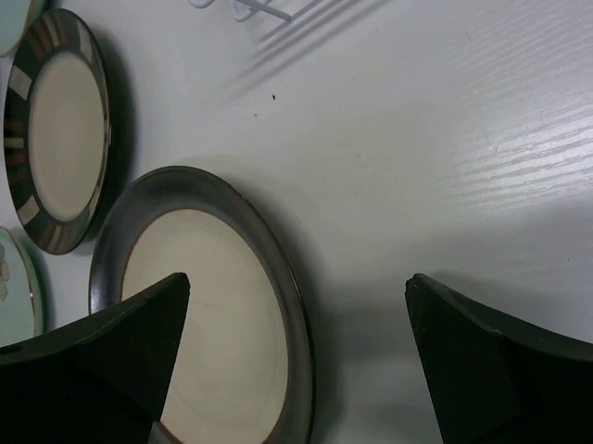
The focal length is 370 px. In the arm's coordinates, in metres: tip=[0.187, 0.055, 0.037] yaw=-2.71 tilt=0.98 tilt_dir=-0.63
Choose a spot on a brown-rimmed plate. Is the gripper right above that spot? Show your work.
Brown-rimmed plate: pixel (242, 388)
Spot straight below the gripper: (352, 264)
Error right in the image ≈ -0.080 m
Error up in the image ≈ -0.088 m
Image right, in the arm's axes = (cos(yaw), sin(yaw)) = (cos(-2.71), sin(-2.71)) = (-0.908, -0.418)
Image up, in the arm's axes = (-sin(yaw), cos(yaw)) = (0.418, -0.908)
Move = error right · image right + error up · image up = -0.080 · (-0.908, -0.418) + (-0.088) · (0.418, -0.908) = (0.036, 0.113) m
Goal = tip + move = (0.187, 0.055) + (0.036, 0.113) = (0.223, 0.168) m
Length of the move = √(0.036² + 0.113²) = 0.119 m
Lined up (within 0.02 m)? 0.119 ≥ 0.02, so no
